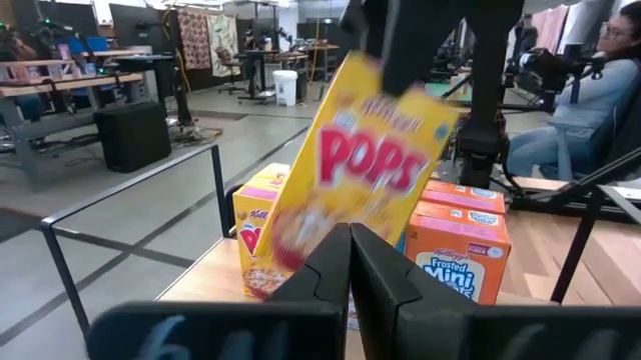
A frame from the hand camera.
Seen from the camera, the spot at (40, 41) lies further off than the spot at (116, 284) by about 115.3 centimeters.
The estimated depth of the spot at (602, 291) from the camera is 41.5 centimeters.
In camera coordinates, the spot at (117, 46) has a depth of 353.0 centimeters.
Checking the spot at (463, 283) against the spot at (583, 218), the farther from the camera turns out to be the spot at (583, 218).
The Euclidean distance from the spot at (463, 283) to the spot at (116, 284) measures 191.5 centimeters.
